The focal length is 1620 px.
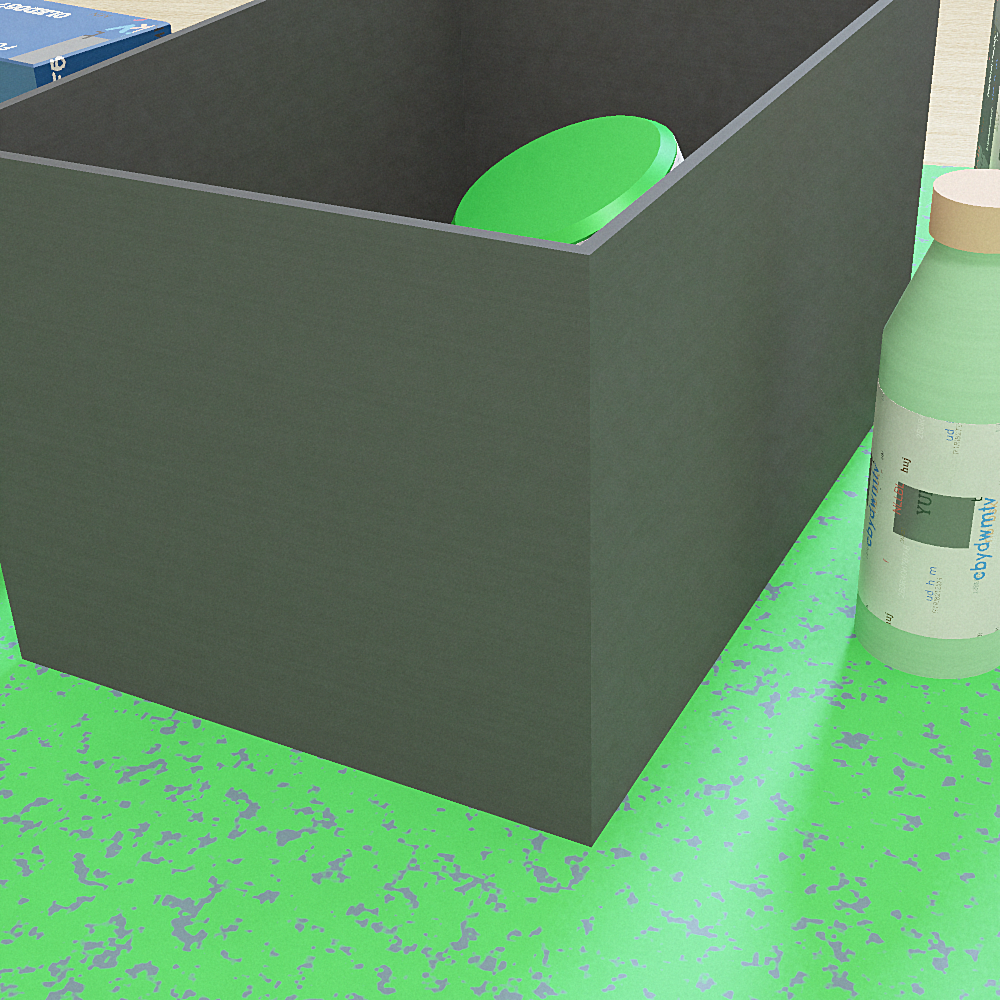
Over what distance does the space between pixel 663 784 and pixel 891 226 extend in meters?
0.243

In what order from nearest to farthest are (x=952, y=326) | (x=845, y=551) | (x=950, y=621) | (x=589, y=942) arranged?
(x=589, y=942)
(x=952, y=326)
(x=950, y=621)
(x=845, y=551)

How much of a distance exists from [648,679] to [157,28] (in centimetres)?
28.2

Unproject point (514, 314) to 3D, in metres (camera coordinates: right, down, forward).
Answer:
(0.003, -0.042, 0.365)

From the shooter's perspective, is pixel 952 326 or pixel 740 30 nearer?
pixel 952 326

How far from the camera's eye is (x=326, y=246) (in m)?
0.380

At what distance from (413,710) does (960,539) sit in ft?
0.542

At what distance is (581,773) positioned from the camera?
0.424m

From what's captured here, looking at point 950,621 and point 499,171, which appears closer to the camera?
point 950,621

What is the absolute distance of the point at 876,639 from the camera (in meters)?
0.500

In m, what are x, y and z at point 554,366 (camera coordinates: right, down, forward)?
(0.012, -0.030, 0.366)

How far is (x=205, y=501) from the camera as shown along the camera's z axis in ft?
1.450

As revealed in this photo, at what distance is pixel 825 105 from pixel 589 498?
173 millimetres

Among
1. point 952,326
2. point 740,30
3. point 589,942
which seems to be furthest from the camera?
point 740,30

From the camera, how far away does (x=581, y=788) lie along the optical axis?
0.426m

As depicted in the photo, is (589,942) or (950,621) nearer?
(589,942)

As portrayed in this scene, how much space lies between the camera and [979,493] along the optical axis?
0.459 m

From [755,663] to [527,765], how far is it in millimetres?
103

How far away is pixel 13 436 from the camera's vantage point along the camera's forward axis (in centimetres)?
46.7

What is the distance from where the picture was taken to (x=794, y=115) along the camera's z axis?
457 mm

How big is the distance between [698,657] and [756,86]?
0.252m

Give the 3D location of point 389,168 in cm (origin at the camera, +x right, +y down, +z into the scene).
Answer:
(-4.4, -13.2, 64.6)

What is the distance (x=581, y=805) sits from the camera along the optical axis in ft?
1.408
